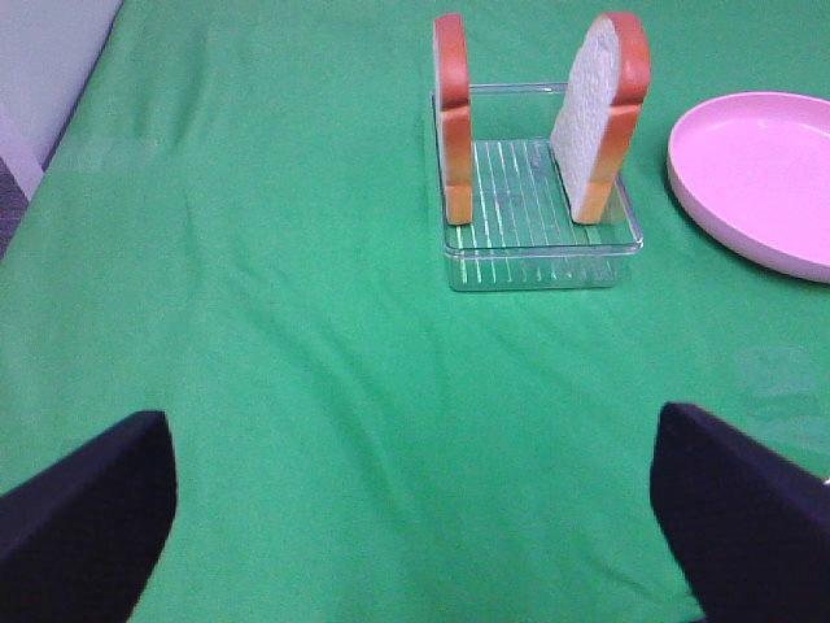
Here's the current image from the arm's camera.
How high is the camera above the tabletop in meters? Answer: Around 0.357 m.
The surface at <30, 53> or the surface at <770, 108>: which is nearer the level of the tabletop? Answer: The surface at <770, 108>.
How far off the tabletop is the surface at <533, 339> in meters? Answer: Around 0.000 m.
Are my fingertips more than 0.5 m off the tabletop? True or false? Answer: False.
